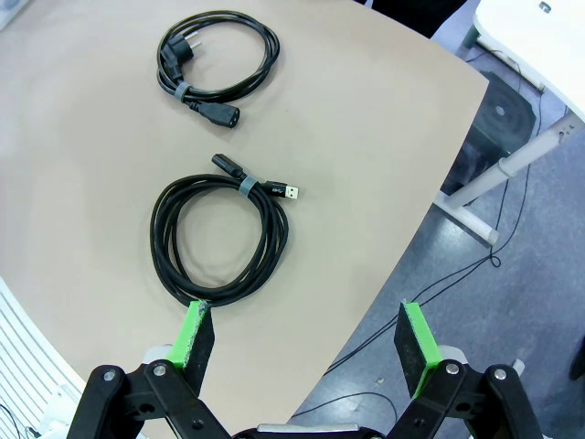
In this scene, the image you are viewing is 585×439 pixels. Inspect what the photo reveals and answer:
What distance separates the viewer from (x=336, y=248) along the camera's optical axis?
0.321 meters

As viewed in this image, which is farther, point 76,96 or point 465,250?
point 465,250

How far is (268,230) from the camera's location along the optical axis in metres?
0.311

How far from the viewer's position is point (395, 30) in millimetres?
370

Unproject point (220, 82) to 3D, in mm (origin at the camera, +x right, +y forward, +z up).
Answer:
(-87, 359, 171)

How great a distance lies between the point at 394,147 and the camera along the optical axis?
0.339m

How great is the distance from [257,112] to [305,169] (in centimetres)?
8.7

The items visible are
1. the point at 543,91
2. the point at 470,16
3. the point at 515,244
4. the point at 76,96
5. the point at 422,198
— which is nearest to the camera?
the point at 422,198

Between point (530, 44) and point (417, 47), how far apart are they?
24.1 cm

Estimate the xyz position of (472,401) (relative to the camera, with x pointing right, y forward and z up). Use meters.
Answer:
(0.056, 0.083, -0.056)

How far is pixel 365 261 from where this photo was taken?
0.318m

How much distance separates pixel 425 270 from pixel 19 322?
1.268 meters

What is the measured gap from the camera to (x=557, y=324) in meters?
1.108

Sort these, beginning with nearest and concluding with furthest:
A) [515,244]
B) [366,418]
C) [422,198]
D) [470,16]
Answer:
[422,198], [366,418], [515,244], [470,16]

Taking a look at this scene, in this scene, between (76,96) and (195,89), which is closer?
(195,89)

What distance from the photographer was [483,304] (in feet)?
3.776

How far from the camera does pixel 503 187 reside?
1235 mm

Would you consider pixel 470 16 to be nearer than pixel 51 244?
No

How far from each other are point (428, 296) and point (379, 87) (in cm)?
101.4

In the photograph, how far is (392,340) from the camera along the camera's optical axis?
45.48 inches

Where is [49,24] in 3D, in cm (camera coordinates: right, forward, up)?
(-46.0, 40.8, 38.1)

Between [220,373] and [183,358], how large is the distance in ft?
0.756

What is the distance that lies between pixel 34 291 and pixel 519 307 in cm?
154.3
